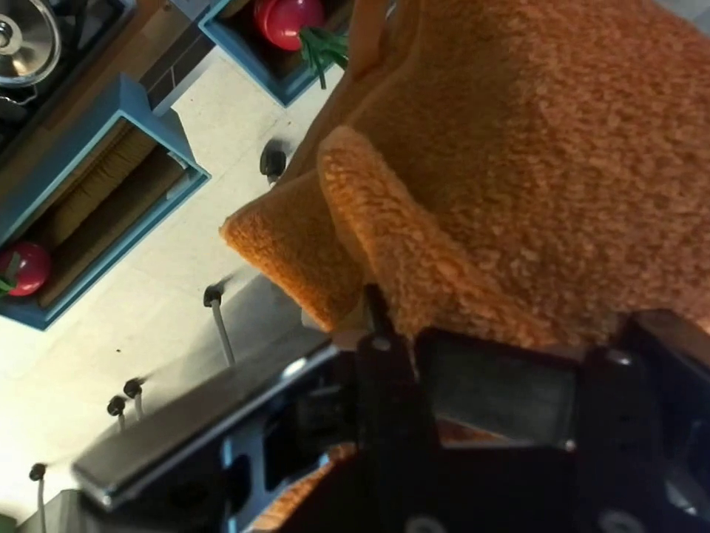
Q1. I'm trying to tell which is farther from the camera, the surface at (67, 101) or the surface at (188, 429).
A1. The surface at (67, 101)

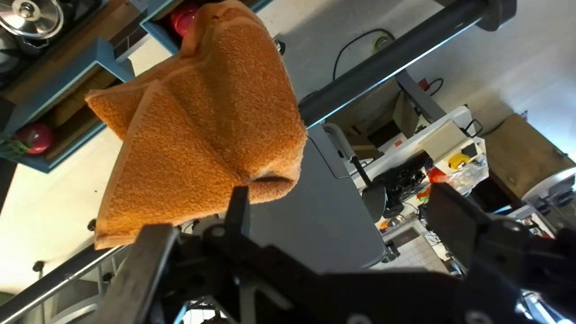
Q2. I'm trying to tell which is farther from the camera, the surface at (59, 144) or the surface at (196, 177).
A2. The surface at (59, 144)

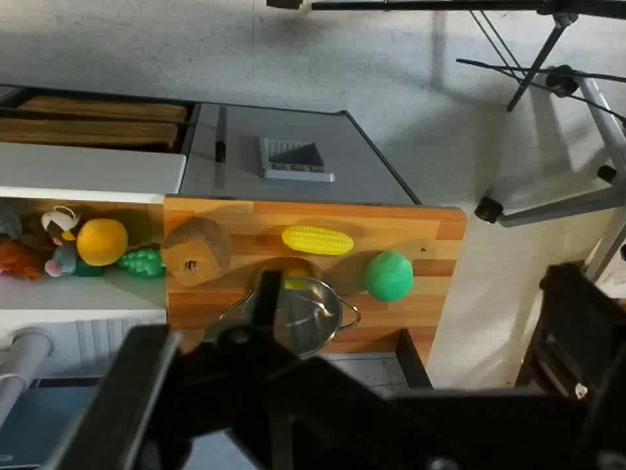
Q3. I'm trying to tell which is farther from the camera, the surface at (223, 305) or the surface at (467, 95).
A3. The surface at (467, 95)

